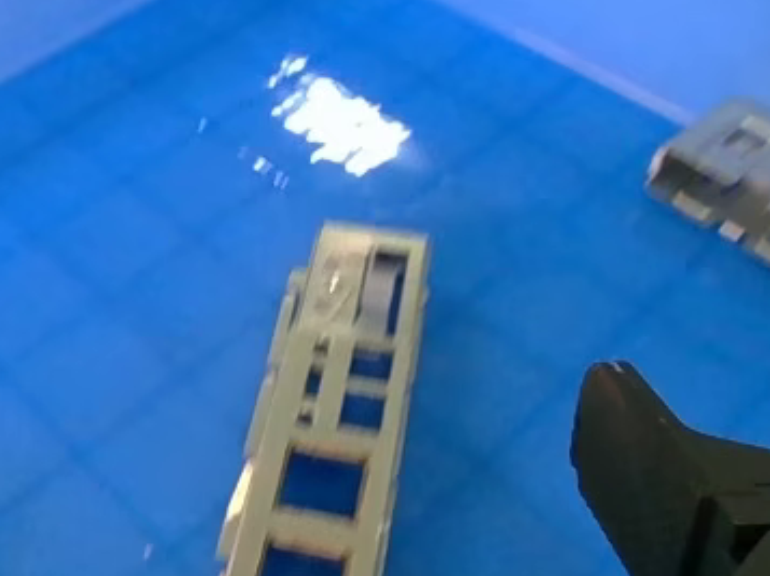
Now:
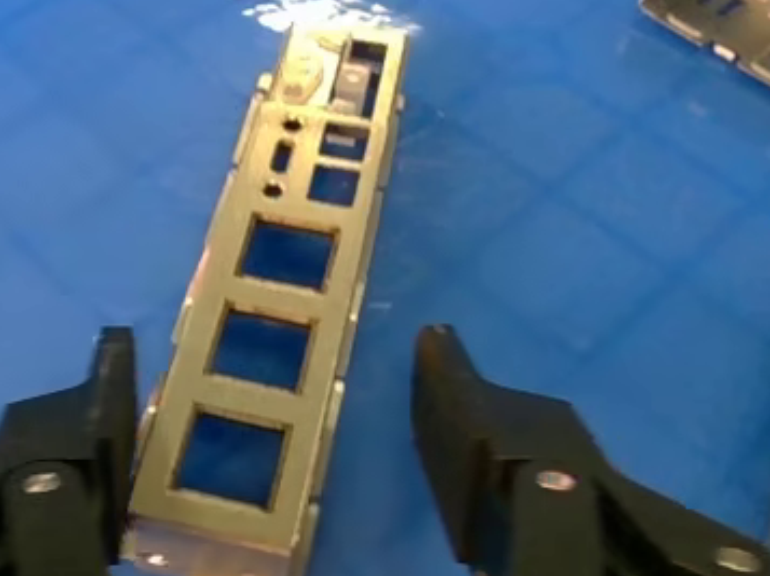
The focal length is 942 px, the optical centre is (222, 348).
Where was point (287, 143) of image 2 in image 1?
[318, 368]
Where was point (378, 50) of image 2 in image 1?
[400, 257]
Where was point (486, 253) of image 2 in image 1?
[512, 448]
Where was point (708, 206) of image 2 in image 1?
[723, 392]
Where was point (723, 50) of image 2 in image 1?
[732, 228]
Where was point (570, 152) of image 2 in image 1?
[588, 339]
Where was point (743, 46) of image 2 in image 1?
[751, 223]
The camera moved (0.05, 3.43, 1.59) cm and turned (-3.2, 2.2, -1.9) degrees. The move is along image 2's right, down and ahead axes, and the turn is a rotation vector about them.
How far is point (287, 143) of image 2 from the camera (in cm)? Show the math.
Match in image 1: (318, 368)
Lens distortion: small
Without the rotation = (318, 368) rotated by (3.2, -2.2, 1.9) degrees = (282, 318)
Disparity in y = 318 - 143 = 175 px
Pixels from centre = 318 - 348 = -30 px
Depth = (focal length · move down - pixels from centre · move ahead) / disparity = (942 · 3.43 - (-30) · 1.59) / 175 = (3231.06 - (-47.7)) / 175 = 3278.76 / 175 = 18.7 cm
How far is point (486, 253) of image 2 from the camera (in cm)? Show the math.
Match in image 1: (512, 448)
Lens distortion: small
Without the rotation = (512, 448) rotated by (3.2, -2.2, 1.9) degrees = (469, 403)
Disparity in y = 403 - 253 = 150 px
Pixels from centre = 403 - 348 = 55 px
Depth = (focal length · move down - pixels from centre · move ahead) / disparity = (942 · 3.43 - 55 · 1.59) / 150 = (3231.06 - 87.45) / 150 = 3143.61 / 150 = 21.0 cm
